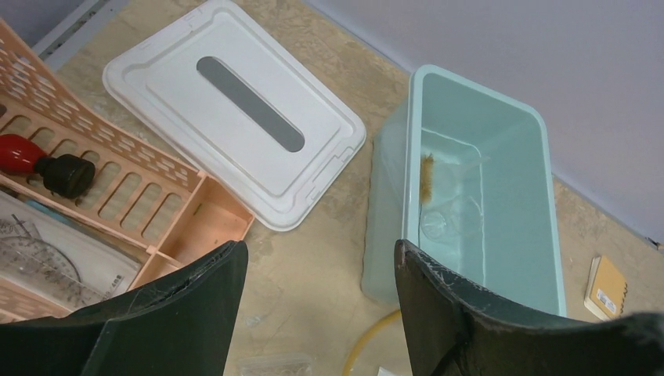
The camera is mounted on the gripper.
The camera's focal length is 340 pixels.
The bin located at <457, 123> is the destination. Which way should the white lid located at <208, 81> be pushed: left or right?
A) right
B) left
A) right
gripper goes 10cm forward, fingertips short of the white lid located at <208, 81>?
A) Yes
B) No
A) Yes
